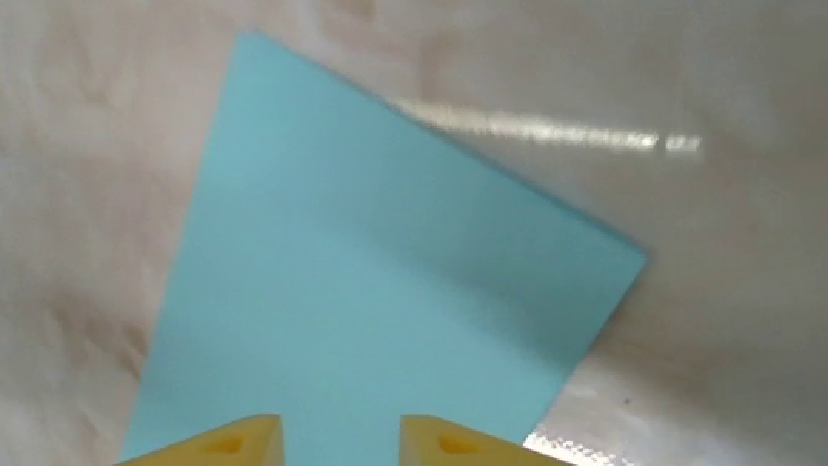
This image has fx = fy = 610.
Input: Robot, is the paper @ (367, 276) under 2.6cm from your finger tips? Answer yes or no.
Output: No
